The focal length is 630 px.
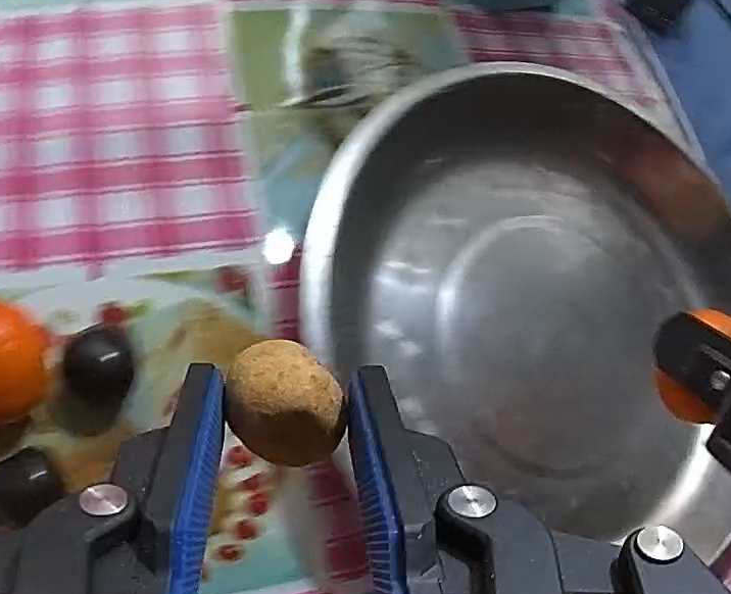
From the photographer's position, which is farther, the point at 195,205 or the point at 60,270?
the point at 195,205

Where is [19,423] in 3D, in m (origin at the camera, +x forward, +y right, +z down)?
(0.181, -0.111, 0.045)

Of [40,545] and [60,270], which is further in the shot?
[60,270]

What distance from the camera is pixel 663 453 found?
9.95 inches

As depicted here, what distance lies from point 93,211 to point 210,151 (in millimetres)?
52

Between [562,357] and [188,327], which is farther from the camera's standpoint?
[562,357]

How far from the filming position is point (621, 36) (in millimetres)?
348

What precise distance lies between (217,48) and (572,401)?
212 millimetres

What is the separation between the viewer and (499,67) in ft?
0.827

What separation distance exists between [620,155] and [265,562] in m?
0.236

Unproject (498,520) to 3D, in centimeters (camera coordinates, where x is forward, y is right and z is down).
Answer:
(7.7, 1.8, 2.9)

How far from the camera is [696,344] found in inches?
6.31

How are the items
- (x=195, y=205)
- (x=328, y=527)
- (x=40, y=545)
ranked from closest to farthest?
(x=40, y=545), (x=328, y=527), (x=195, y=205)

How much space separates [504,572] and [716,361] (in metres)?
0.111

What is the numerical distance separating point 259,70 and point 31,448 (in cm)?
17.7

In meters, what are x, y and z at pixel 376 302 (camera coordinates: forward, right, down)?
(0.234, 0.004, 0.002)

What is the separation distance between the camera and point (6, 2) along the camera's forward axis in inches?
8.81

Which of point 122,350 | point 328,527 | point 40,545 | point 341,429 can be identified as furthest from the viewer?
point 328,527

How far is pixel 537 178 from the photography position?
0.918 ft

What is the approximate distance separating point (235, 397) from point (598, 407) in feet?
0.618

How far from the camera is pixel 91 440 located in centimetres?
18.8

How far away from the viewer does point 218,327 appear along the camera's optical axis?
21.4 cm

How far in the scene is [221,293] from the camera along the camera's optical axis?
0.218m
